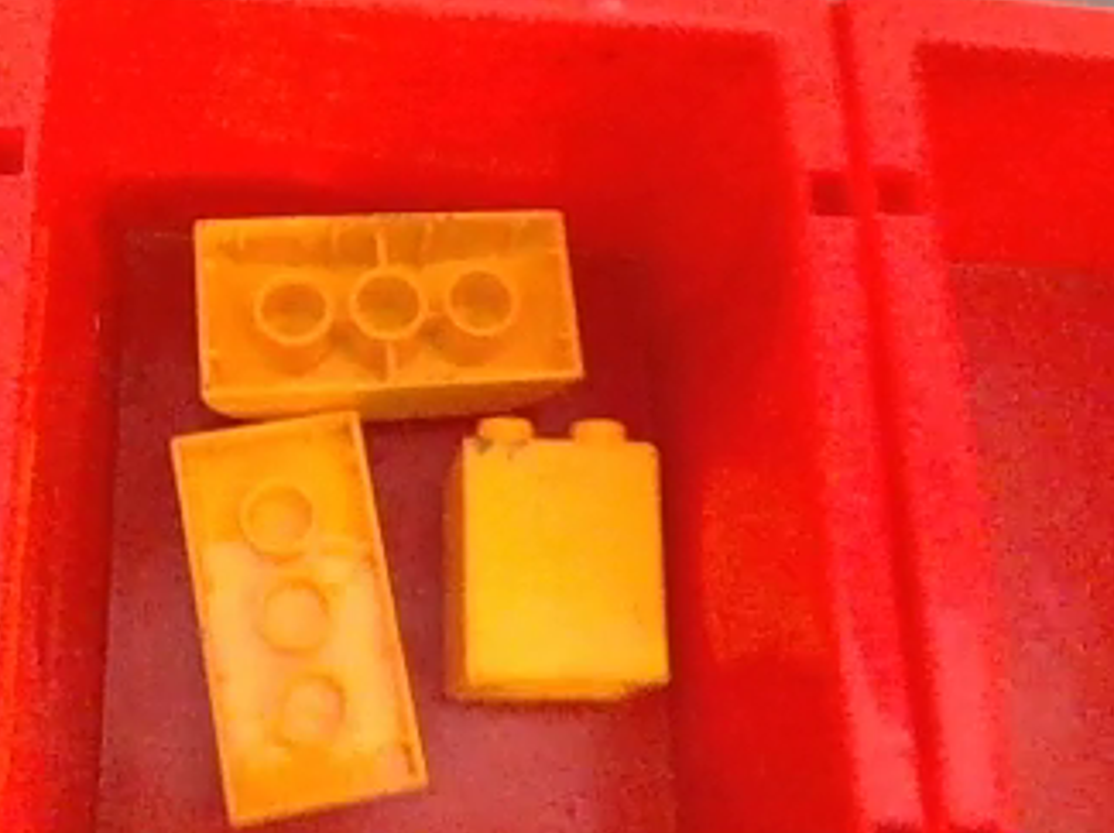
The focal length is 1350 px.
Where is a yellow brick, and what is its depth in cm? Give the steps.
Pixel: (557, 598)
Edge pixels: (449, 563), (662, 555)
Apparent size = sqrt((662 - 449)**2 + (563 - 555)**2) = 213 px
Physical size ~ 3.4 cm
Depth = focal length * physical size / apparent size = 1350 * 3.4 / 213 = 21.5 cm
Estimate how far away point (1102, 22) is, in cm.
20.4
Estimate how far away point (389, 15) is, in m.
0.186
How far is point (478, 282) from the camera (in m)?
0.233
